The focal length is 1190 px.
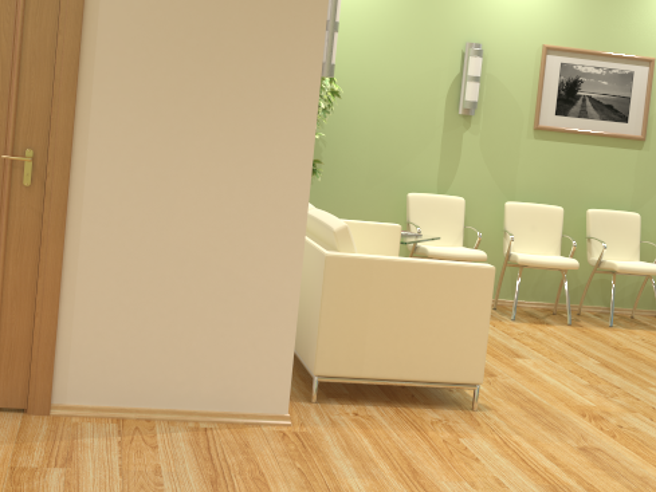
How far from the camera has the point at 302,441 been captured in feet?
16.9

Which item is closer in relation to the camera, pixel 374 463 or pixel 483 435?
pixel 374 463

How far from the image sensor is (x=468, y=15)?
9504 mm

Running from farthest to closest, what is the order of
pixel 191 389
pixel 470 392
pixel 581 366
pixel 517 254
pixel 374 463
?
pixel 517 254 > pixel 581 366 > pixel 470 392 > pixel 191 389 > pixel 374 463

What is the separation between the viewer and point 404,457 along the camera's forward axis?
16.6ft

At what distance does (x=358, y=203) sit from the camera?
953 centimetres

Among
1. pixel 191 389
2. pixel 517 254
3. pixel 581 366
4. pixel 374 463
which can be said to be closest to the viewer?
pixel 374 463

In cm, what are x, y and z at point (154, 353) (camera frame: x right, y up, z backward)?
(-76, -47, -525)

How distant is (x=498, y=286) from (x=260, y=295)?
178 inches

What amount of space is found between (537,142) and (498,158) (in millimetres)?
360

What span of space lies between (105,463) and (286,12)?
80.5 inches

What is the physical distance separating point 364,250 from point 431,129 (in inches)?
82.0

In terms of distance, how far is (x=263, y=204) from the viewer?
5255 millimetres

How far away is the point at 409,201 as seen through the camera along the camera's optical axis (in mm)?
9393

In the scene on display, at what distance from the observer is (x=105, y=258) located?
5.16m

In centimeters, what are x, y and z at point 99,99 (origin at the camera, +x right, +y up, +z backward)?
(-97, 62, -507)

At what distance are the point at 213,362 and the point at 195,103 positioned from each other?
1.14 m

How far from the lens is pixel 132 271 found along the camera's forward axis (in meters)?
5.19

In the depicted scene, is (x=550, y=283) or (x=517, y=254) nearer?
(x=517, y=254)

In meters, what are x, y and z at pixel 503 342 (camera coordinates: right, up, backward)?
(1.20, -0.66, -8.10)

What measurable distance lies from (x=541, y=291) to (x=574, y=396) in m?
3.37

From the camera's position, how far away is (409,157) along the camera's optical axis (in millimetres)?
9560

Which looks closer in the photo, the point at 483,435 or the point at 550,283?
the point at 483,435
